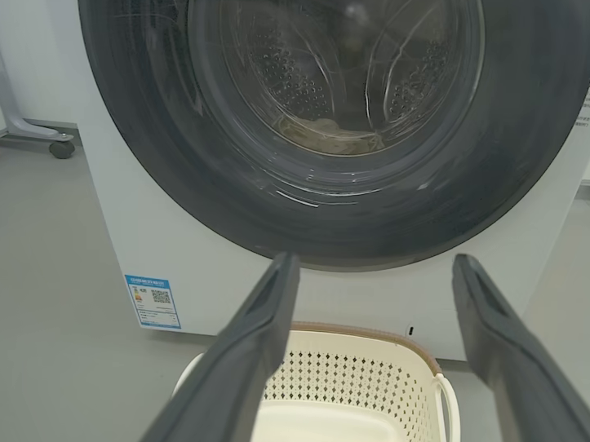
The camera is separated from the clothes seen at (330, 136) by 19 inches.
Of the surface at (139, 139) and the surface at (27, 375), the camera is farther from the surface at (27, 375).
The estimated depth of the surface at (481, 88) from the camera is 15 inches.
Measured from the camera, the surface at (416, 224) is 17 inches away.
